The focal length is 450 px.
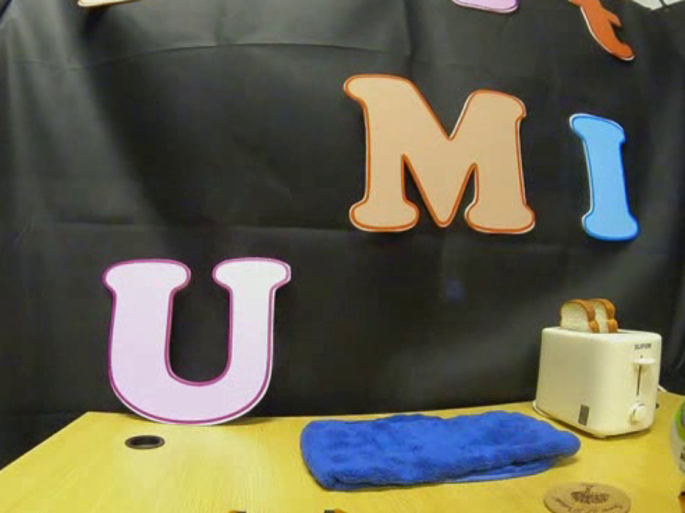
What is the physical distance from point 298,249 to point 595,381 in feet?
1.756

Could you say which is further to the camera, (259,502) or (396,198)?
(396,198)

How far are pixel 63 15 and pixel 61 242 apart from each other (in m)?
0.613

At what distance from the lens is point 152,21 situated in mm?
747

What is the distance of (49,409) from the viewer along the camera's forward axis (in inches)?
23.58

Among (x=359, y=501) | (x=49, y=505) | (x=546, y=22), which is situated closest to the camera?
(x=49, y=505)

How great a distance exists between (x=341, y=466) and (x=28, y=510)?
12.43 inches

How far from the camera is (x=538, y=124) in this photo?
847 mm

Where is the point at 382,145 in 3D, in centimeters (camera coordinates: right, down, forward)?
(7.2, -22.0, 75.1)

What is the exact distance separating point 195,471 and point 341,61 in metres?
0.798

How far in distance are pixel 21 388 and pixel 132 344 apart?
0.222 m

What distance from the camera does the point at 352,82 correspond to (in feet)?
2.475

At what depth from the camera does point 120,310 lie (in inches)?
26.65

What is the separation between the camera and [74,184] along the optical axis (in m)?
0.694

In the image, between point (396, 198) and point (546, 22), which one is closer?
point (396, 198)

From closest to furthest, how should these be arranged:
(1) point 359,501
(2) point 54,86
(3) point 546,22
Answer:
(1) point 359,501 < (2) point 54,86 < (3) point 546,22

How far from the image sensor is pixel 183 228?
735 millimetres

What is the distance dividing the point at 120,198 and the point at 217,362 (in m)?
0.375

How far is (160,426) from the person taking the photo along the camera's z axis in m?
0.591

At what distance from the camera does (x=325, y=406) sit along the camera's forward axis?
0.738 m

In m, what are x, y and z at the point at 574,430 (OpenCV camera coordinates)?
(0.383, 0.295, 0.595)

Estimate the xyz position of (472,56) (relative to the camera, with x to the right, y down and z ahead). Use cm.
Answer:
(28.4, -48.8, 83.3)
